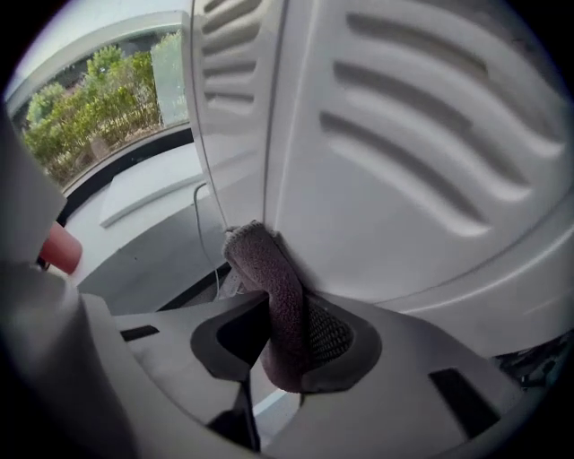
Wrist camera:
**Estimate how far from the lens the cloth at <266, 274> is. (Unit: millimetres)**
74 mm

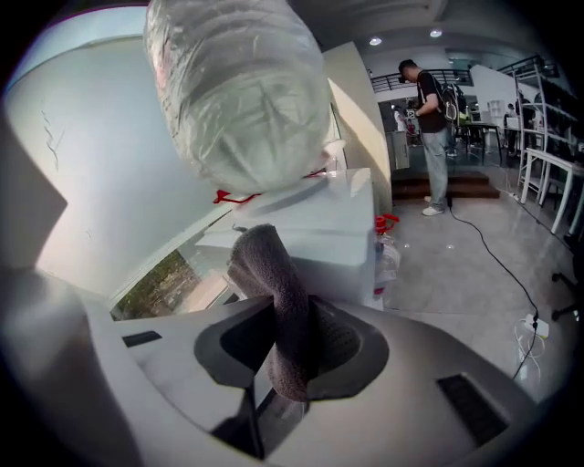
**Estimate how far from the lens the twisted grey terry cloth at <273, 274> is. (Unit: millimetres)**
92 mm

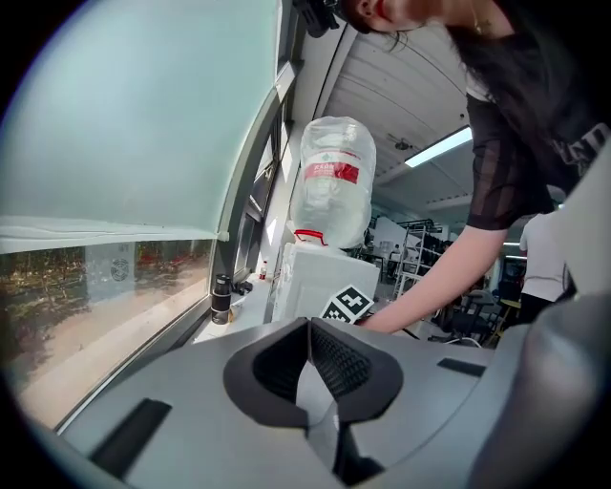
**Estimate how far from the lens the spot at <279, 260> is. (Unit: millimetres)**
1780 mm

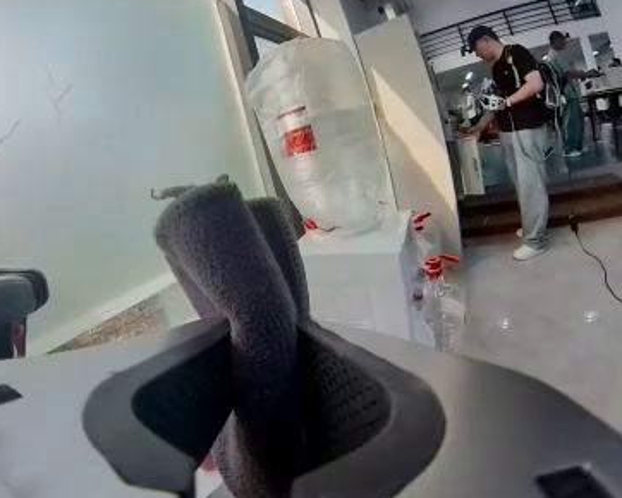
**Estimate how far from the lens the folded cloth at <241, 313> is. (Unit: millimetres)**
90 mm

